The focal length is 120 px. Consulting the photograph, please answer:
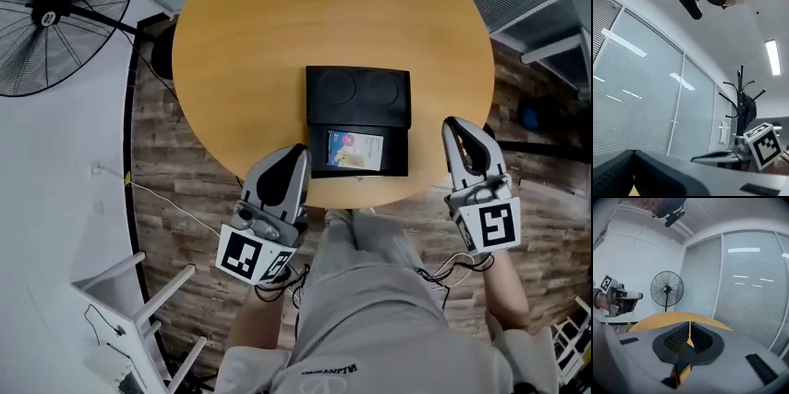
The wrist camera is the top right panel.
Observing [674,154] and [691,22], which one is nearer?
[674,154]

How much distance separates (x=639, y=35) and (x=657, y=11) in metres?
0.669

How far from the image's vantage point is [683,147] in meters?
1.705

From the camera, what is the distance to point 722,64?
11.379 ft

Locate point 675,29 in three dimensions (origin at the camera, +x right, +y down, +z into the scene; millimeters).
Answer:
(-180, -1108, 1845)

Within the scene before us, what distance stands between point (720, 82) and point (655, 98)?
2.140 metres

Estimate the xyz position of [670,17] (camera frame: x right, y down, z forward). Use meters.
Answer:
(-0.232, -1.308, 1.796)

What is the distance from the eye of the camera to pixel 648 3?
4.677 ft

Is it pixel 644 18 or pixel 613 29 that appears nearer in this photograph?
pixel 613 29

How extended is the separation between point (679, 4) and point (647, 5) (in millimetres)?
963

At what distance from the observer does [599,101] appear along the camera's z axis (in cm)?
78.1

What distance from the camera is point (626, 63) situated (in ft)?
3.415

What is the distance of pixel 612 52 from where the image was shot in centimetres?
91.2

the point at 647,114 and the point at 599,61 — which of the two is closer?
the point at 599,61

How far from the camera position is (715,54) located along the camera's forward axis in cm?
314.1

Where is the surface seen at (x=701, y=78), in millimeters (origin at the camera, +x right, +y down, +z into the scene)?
(193, -354, 2302)

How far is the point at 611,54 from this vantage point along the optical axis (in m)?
0.903

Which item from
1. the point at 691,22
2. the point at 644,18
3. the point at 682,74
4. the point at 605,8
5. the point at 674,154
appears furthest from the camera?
the point at 691,22

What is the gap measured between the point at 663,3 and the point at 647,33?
2.890 ft

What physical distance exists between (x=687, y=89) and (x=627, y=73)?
3.309ft

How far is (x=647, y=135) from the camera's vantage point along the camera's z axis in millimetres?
1178

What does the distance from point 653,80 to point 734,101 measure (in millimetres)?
3197

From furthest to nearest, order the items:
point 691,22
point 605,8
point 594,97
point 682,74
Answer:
point 691,22
point 682,74
point 605,8
point 594,97
